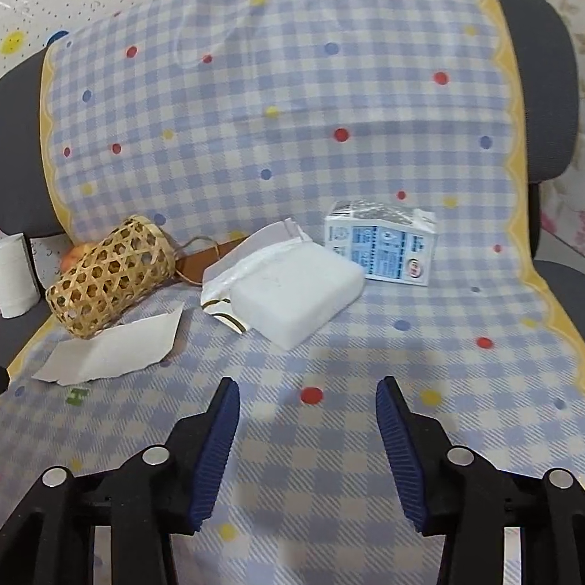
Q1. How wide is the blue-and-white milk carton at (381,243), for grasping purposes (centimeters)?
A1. 10.4

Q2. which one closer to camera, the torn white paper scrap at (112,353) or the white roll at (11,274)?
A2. torn white paper scrap

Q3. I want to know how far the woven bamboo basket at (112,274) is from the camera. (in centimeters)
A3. 31.5

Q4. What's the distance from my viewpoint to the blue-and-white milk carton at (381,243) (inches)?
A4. 13.2

